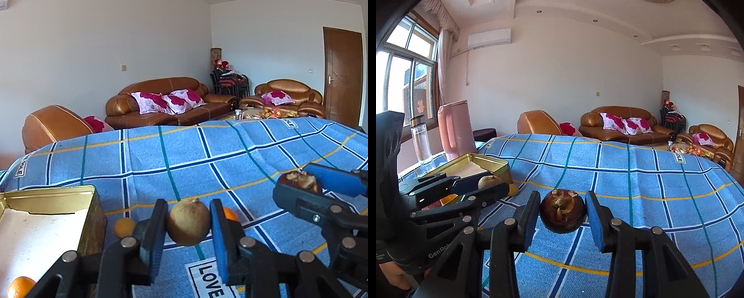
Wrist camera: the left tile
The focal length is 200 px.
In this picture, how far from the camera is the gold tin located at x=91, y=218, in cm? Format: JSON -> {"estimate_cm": 18.3}
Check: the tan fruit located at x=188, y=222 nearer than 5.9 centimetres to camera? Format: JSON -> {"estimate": false}
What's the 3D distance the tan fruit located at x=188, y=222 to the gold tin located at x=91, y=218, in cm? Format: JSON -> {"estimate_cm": 13.6}
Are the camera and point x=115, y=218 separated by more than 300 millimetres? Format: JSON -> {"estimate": false}
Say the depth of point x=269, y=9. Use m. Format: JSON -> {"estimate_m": 3.152}
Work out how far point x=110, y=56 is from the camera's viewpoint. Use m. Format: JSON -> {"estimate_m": 2.435}
